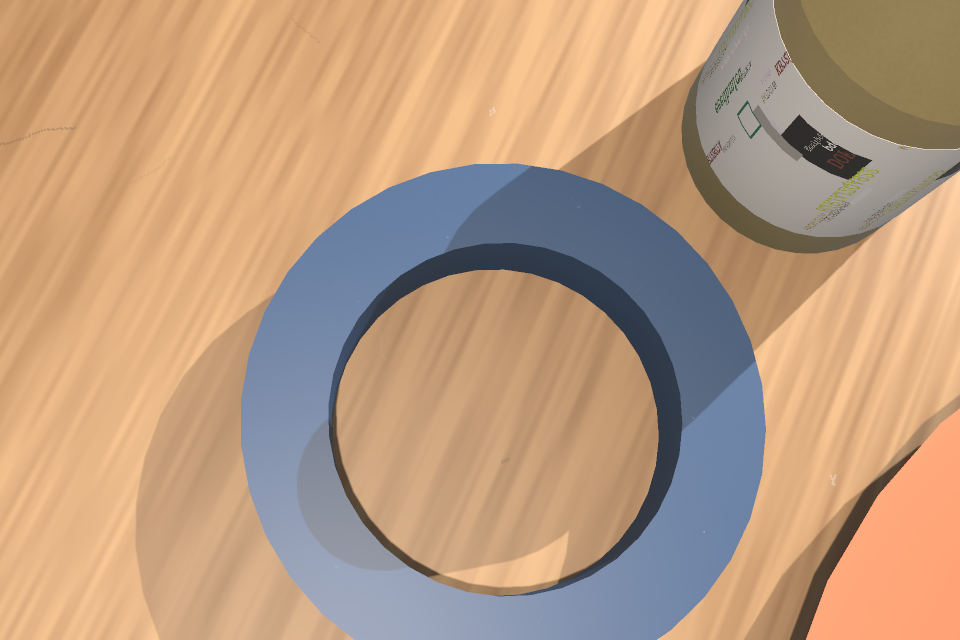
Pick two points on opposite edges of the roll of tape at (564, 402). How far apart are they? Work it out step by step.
Physical size ≈ 11.2 cm
Edges: (241, 402), (763, 402)
Apparent size = 763 - 241 = 522 px
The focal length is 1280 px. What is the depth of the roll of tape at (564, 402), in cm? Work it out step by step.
Distance = focal length * physical size / apparent size = 1280 * 11.2 / 522 = 27.5 cm
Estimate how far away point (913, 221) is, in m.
0.31
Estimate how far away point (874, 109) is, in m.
0.23
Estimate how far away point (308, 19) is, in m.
0.31
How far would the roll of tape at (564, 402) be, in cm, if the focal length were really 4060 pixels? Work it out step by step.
Distance = focal length * physical size / apparent size = 4060 * 11.2 / 522 = 87.1 cm
